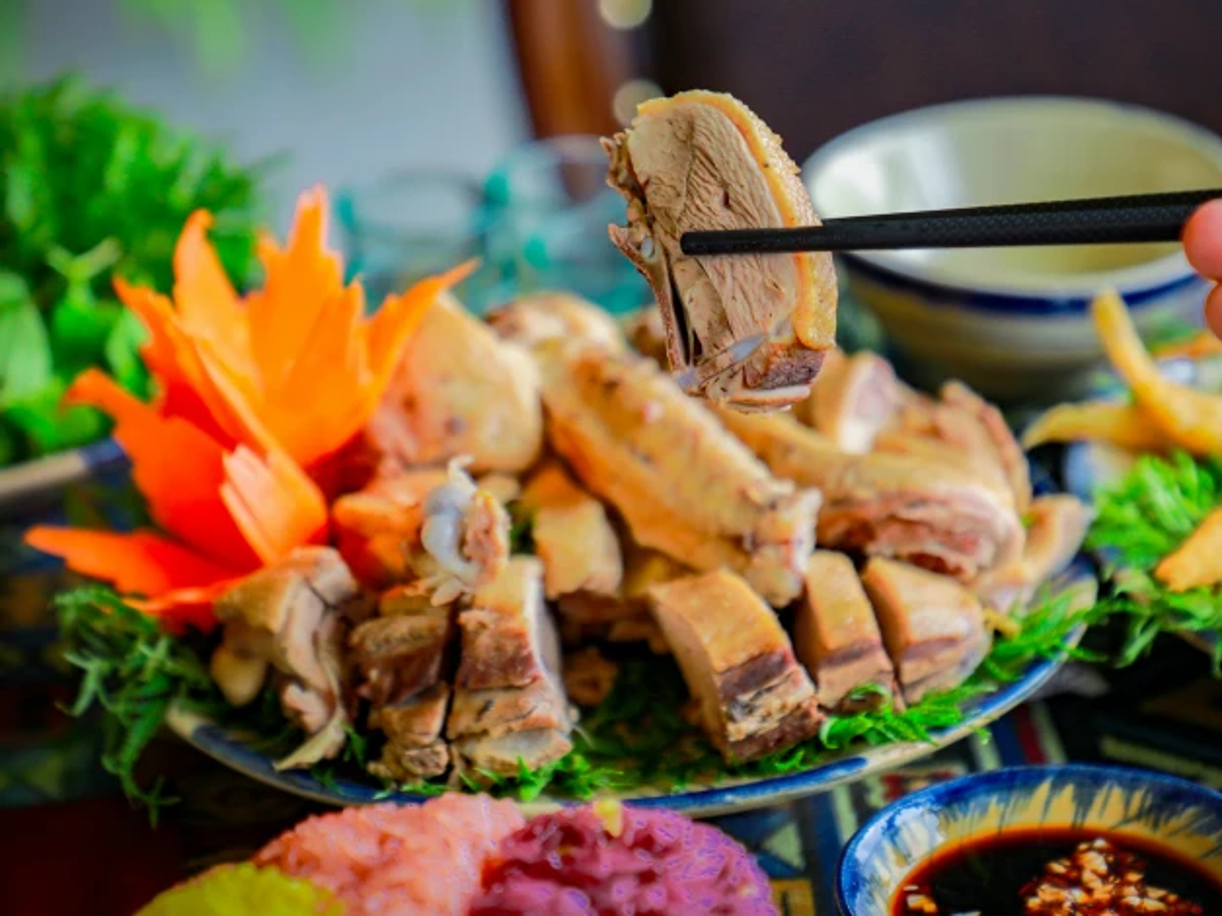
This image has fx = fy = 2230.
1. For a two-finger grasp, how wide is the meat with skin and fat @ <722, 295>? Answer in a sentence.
To fit around the meat with skin and fat @ <722, 295>, the fingers should spread 42 mm.
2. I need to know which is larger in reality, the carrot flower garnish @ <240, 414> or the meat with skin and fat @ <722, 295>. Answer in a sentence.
Between the carrot flower garnish @ <240, 414> and the meat with skin and fat @ <722, 295>, the physically larger object is the carrot flower garnish.
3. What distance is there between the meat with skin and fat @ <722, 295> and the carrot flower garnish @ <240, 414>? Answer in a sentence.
Measured in 3D, the distance from the meat with skin and fat @ <722, 295> to the carrot flower garnish @ <240, 414> is 153 mm.
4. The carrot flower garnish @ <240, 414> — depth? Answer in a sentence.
Along the camera's viewing axis, the carrot flower garnish @ <240, 414> is 597 mm out.
